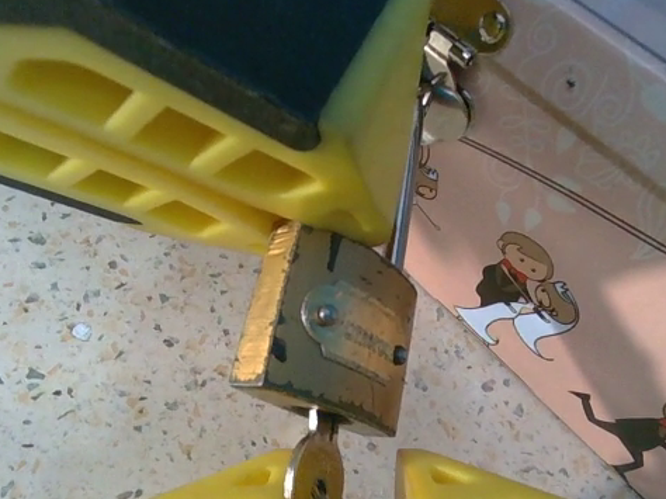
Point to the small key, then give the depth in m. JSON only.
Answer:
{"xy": [316, 480], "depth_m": 0.075}

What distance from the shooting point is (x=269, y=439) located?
12.5 centimetres

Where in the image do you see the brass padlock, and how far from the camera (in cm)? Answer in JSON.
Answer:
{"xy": [325, 325], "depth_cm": 7.6}

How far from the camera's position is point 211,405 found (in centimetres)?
12.7

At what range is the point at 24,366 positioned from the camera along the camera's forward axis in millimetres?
124

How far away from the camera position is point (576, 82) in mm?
96

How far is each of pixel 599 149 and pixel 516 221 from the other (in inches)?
1.00

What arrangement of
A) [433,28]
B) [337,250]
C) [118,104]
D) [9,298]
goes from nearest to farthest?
1. [118,104]
2. [337,250]
3. [433,28]
4. [9,298]

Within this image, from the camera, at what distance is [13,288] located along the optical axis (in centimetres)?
13.4

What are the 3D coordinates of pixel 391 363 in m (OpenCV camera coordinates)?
(0.009, 0.018, 0.085)

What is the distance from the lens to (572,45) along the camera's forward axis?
94mm

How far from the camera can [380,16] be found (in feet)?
0.202

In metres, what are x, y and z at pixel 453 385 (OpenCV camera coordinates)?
(0.031, 0.036, 0.141)

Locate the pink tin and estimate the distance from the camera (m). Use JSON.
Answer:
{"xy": [621, 283], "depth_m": 0.108}

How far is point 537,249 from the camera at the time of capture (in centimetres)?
12.0

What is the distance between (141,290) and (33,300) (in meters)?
0.025

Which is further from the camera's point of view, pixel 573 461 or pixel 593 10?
pixel 573 461

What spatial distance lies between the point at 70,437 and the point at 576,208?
0.380 feet

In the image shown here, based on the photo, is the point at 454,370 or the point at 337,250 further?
the point at 454,370

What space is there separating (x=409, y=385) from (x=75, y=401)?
7.9cm
